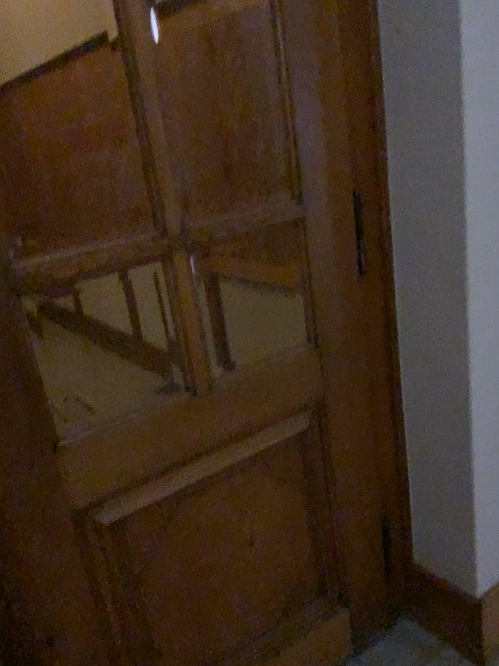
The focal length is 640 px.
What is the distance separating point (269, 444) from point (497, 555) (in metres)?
0.85

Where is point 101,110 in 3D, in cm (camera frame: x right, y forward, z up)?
(-103, 444, 154)

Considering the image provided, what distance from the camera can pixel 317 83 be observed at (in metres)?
1.51

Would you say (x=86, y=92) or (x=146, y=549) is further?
(x=86, y=92)

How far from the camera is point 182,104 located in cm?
329

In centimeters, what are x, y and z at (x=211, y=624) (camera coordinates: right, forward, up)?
(-10, 165, -76)

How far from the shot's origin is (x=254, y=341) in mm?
3461

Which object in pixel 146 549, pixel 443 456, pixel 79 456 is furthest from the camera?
pixel 443 456

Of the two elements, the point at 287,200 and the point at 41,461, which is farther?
the point at 287,200

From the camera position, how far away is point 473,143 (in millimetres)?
1533

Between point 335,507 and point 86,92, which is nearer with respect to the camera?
point 335,507

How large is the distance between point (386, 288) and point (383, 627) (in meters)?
1.14

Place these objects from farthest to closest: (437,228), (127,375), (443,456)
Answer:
(127,375)
(443,456)
(437,228)

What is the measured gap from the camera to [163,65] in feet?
10.9

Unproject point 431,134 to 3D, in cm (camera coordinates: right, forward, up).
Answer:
(44, 154, 48)

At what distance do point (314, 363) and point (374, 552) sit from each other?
71cm

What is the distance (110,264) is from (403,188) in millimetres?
806

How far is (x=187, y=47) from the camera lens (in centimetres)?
314

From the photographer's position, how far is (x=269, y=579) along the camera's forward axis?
5.73 ft

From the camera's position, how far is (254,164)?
2966 mm

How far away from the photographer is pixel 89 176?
4.79 meters

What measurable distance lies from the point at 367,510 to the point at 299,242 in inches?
33.8

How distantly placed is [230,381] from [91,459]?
0.38 m
